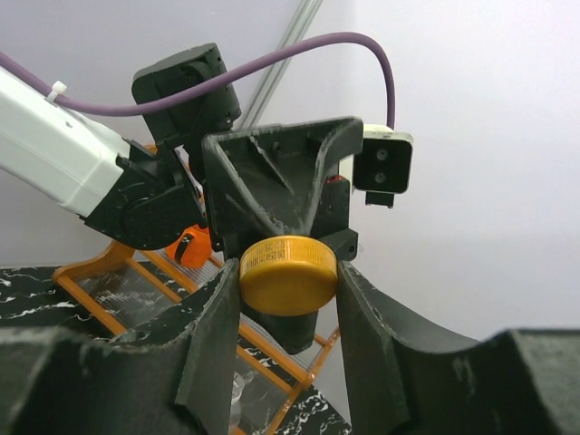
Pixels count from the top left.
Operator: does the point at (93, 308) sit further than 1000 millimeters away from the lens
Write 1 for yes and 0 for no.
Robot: 0
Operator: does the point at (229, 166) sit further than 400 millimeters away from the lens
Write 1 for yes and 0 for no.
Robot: 0
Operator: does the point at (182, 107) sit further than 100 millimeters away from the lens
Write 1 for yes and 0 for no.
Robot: 1
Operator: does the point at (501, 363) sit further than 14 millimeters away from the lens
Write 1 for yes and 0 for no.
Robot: 1
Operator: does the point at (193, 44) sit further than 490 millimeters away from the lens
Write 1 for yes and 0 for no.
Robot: 1
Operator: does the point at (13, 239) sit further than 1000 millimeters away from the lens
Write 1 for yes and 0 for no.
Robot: 0
